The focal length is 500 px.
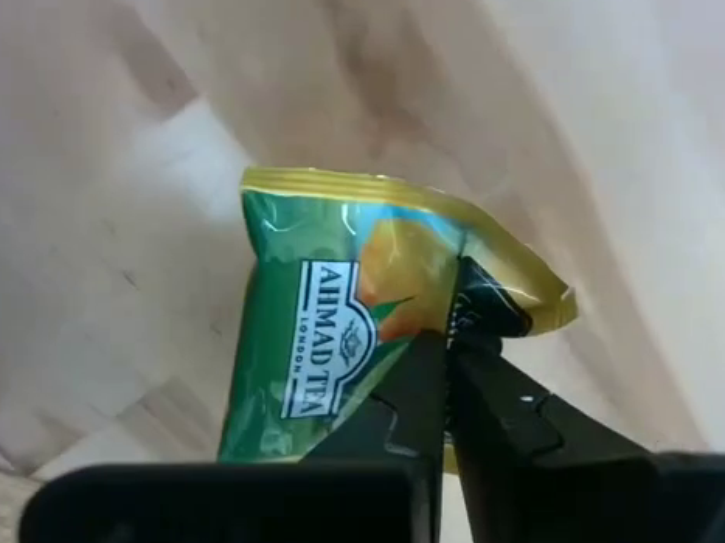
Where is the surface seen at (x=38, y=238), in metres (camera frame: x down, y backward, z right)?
(-0.007, -0.108, -0.066)

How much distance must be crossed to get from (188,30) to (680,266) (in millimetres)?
125

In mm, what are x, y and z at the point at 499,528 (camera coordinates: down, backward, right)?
(37, -71, 20)

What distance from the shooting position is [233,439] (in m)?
0.098

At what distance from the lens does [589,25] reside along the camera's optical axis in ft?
0.341

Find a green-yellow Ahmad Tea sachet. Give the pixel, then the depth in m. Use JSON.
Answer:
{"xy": [331, 345], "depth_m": 0.096}

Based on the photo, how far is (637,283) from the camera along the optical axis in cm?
12.3

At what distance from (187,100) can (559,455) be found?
92 millimetres

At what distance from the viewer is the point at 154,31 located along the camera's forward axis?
0.099 metres

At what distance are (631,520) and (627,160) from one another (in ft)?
0.319

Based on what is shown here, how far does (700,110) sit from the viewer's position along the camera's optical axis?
4.38 inches

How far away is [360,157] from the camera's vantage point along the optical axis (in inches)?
4.29

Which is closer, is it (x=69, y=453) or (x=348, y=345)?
(x=348, y=345)

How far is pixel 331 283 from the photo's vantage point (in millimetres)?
94

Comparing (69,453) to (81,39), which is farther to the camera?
(69,453)

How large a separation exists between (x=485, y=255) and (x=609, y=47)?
56mm

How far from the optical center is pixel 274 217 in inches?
3.59
